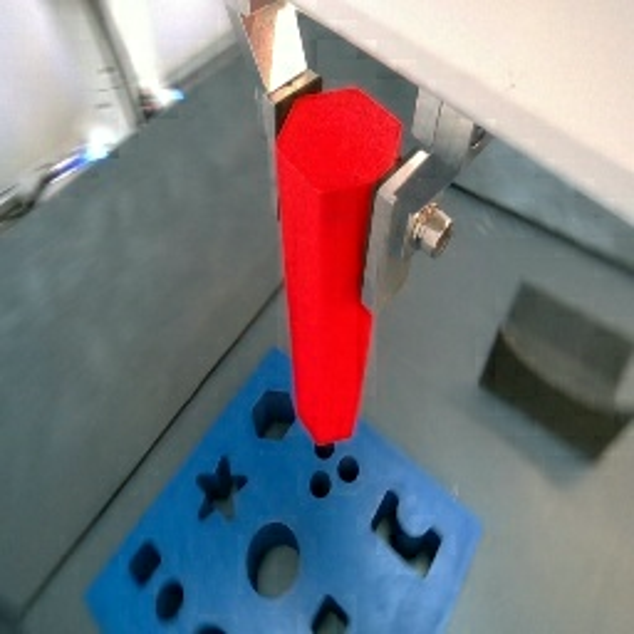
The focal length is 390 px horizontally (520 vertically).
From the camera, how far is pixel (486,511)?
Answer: 36.0 centimeters
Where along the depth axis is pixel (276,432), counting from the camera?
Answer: 41.2 centimeters
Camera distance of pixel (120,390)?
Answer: 39.5 centimeters
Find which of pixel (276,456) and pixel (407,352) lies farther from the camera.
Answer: pixel (407,352)
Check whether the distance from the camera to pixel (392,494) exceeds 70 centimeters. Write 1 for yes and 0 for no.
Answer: 0
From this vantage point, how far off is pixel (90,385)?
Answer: 37.9 centimeters
